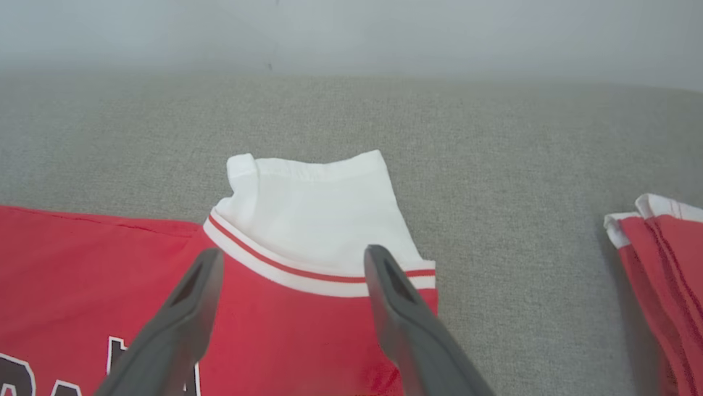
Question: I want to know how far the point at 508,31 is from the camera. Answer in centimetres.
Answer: About 45.4cm

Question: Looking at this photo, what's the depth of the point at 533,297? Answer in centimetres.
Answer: About 22.9cm

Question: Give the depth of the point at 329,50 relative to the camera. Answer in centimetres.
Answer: About 48.5cm

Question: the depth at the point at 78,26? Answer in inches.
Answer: About 18.5in

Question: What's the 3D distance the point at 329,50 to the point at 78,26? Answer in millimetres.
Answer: About 346mm

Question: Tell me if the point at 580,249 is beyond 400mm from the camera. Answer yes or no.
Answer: No

